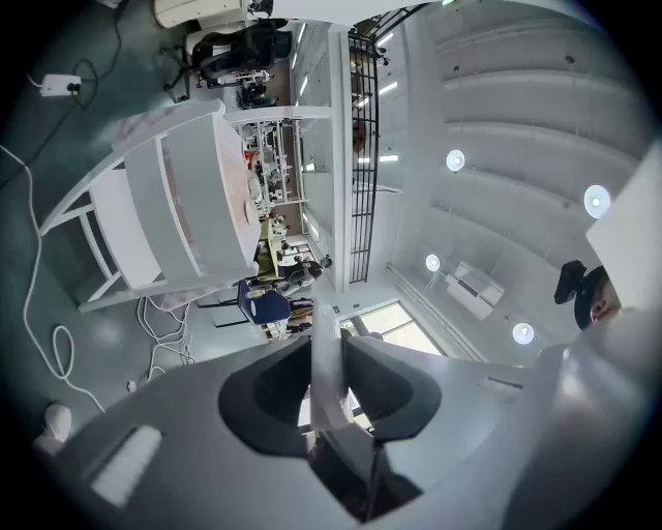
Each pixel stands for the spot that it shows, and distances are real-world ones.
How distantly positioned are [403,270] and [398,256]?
24.37 inches

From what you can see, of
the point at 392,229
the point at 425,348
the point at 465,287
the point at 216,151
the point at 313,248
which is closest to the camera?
the point at 216,151

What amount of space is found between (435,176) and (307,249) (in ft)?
16.535

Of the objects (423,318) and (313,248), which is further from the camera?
(313,248)

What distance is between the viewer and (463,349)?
2878mm

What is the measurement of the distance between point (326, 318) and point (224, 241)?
280mm

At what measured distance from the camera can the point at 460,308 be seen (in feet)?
11.381

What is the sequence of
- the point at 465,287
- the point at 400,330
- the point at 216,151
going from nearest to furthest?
the point at 216,151 → the point at 465,287 → the point at 400,330

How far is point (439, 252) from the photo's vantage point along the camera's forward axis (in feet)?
14.012

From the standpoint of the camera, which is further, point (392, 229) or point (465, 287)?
point (392, 229)

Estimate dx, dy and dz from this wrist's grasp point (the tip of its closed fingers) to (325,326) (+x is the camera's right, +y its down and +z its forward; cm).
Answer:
(-1.2, -0.7, -0.5)

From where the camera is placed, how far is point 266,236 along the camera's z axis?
1.889 m

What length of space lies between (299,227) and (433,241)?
492.9cm

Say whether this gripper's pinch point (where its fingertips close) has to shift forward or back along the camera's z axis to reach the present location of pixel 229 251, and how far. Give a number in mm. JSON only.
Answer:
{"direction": "forward", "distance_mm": 177}

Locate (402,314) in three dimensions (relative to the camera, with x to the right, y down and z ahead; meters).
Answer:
(2.432, 1.786, 4.811)

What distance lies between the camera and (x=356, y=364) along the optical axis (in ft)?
0.270

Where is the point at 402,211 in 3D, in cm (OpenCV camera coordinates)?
(245.6, -168.0, 488.0)

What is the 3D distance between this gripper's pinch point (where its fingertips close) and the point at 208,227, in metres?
0.315

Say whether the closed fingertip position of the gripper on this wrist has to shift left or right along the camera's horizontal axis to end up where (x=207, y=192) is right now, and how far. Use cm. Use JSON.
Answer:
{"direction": "left", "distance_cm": 24.2}

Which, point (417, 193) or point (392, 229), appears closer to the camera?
point (417, 193)

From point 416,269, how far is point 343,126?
195.96 inches

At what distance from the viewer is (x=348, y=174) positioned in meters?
3.474

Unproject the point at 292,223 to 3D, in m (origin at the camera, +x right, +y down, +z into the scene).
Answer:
(-1.516, -1.512, 5.985)

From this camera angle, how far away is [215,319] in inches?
52.75

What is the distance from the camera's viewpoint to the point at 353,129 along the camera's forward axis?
313.2cm

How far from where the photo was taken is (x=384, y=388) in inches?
2.41

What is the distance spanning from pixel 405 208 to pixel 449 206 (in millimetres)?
1412
